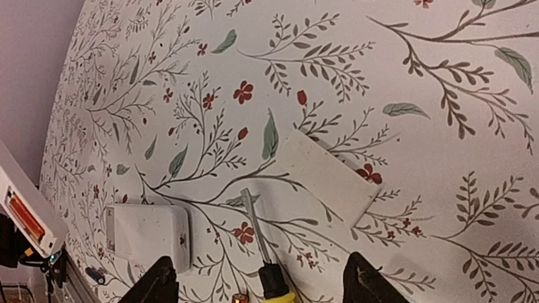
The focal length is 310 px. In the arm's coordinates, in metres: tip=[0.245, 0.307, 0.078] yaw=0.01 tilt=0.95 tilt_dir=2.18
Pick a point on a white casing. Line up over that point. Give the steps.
White casing: pixel (5, 177)
Going straight down, the gripper lands at: (342, 242)
Offset right in the image: about -0.214 m
Offset up in the image: about 0.032 m
Image right, in the arm's axes = (cos(yaw), sin(yaw)) = (cos(0.01), sin(0.01)) = (1.000, 0.010)
Image up, in the arm's axes = (-sin(yaw), cos(yaw)) = (-0.010, 1.000)
Move = offset right * image right + offset up * image up = -0.214 * (1.000, 0.010) + 0.032 * (-0.010, 1.000) = (-0.214, 0.030) m
Target = tip + move = (0.245, 0.307) + (-0.214, 0.030) = (0.031, 0.337) m
Distance to move = sqrt((-0.214)^2 + 0.030^2) = 0.216 m
Already lined up (within 0.02 m)? 0.216 >= 0.02, so no
